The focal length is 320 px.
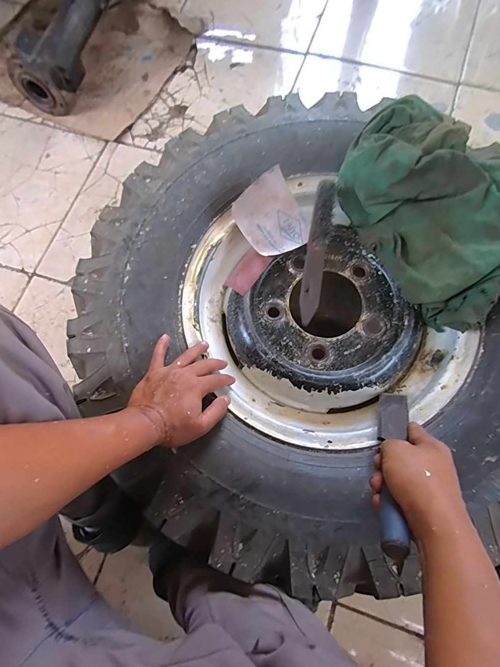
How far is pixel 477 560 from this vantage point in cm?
19.8

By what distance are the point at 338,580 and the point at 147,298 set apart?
0.440m

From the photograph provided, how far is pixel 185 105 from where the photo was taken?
0.891 metres

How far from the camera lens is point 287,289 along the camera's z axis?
52.1 cm

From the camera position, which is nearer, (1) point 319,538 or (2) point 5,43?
(1) point 319,538

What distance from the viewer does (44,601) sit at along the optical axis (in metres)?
0.245

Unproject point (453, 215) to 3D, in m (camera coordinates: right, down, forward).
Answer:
(0.293, -0.166, 0.463)

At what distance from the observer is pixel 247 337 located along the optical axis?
0.482 meters

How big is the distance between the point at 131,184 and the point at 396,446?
21.90 inches

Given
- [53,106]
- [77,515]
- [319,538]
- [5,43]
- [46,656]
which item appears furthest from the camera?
[5,43]

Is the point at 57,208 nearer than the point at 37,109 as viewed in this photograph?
Yes

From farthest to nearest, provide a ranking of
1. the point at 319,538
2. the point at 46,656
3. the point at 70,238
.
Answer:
the point at 70,238 > the point at 319,538 > the point at 46,656

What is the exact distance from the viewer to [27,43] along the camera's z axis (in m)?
0.856

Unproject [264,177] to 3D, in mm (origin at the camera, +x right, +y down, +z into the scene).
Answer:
(23, -234, 502)

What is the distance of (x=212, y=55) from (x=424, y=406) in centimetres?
106.4

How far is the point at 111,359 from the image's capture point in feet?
1.445

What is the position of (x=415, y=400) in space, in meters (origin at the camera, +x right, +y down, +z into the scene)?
(0.246, 0.102, 0.456)

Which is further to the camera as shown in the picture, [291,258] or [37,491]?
[291,258]

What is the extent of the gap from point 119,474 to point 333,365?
33.2 cm

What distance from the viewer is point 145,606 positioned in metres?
0.510

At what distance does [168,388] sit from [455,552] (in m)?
0.315

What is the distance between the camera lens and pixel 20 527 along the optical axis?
0.714 ft

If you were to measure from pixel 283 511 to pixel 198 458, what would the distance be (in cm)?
12.1
